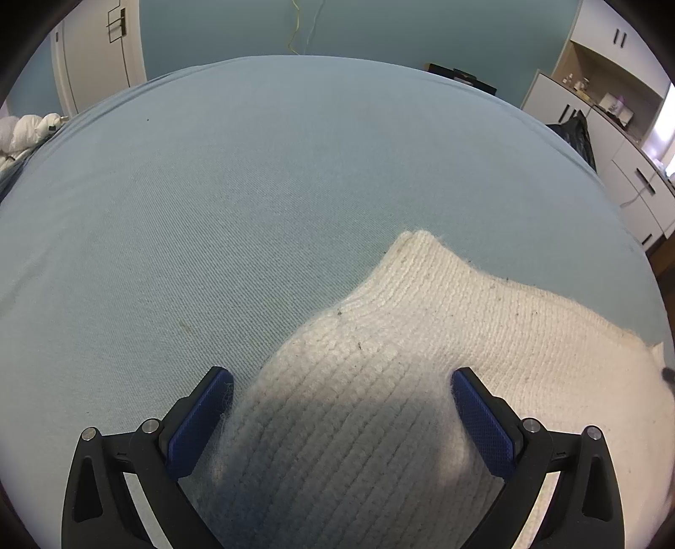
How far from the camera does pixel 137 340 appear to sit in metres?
0.103

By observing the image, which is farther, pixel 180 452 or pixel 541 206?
pixel 541 206

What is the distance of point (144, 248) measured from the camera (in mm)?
129

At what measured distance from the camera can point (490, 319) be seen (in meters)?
0.130

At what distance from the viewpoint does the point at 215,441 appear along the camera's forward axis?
8.8 centimetres

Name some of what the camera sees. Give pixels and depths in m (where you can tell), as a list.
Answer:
- pale blue bed sheet (254,212): 0.149 m
- cream knit garment (422,359)

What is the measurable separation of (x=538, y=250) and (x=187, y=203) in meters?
0.268

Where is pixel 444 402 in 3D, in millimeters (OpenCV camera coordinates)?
(46, 49, 102)

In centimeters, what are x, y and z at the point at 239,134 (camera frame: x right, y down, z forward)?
(-9.3, -14.4, 19.6)

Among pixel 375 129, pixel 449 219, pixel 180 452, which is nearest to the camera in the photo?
pixel 180 452

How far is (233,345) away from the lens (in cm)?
11.2

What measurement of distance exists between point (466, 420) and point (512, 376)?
0.045 metres

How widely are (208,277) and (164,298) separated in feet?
0.093

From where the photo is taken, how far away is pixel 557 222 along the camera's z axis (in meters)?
0.194

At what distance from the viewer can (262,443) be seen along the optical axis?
0.085 metres

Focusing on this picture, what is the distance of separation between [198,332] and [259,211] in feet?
0.265

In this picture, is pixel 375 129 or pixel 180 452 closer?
pixel 180 452

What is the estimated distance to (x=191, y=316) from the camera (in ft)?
0.375
